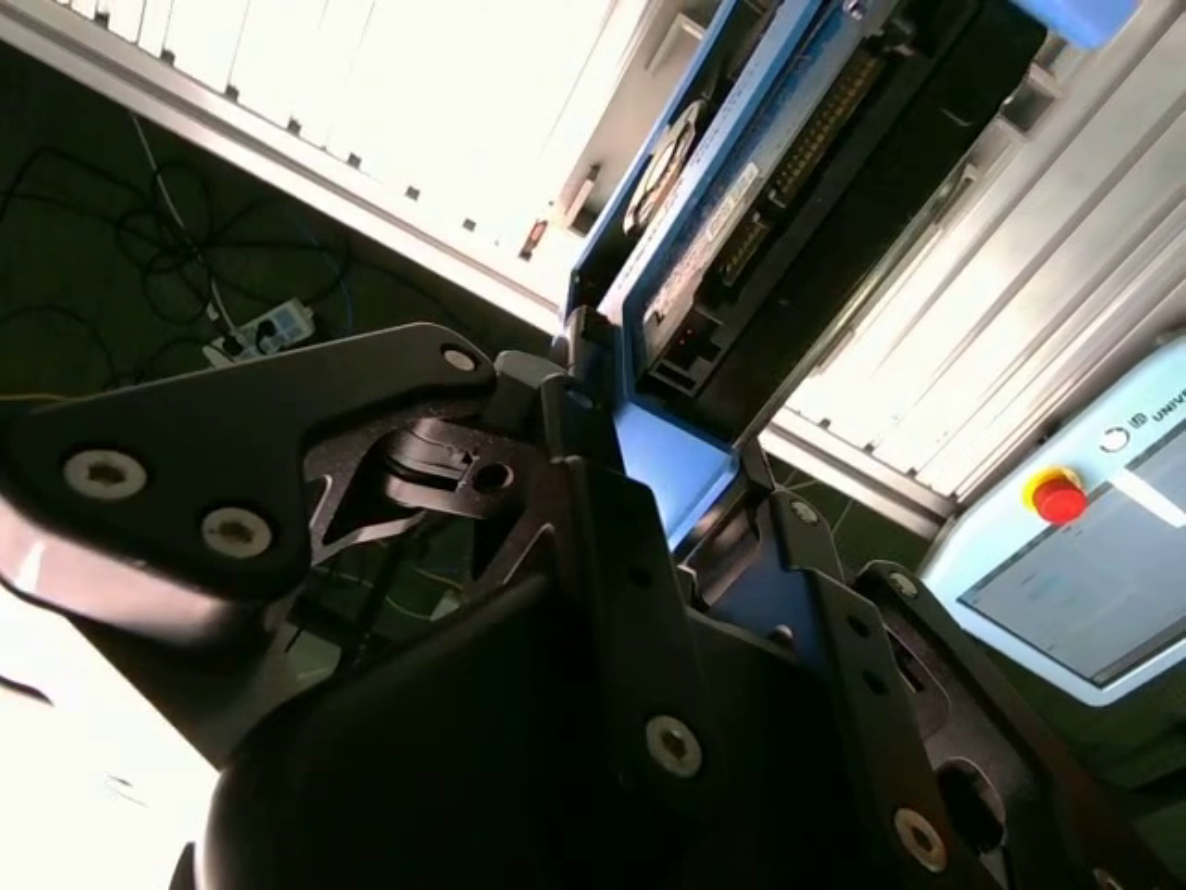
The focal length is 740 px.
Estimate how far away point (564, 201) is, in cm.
44.7
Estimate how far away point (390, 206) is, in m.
0.466
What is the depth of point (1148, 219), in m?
0.435
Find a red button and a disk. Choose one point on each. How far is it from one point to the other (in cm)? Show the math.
Red button: pixel (1055, 499), depth ≈ 47.3 cm
Disk: pixel (714, 204), depth ≈ 13.8 cm
Gap in the image plane ≈ 29.1 cm
Depth gap = 47.3 - 13.8 = 33.5 cm
Straight-line distance = sqrt(gap in the image plane^2 + depth gap^2) = sqrt(29.1^2 + 33.5^2) = 44.4 cm
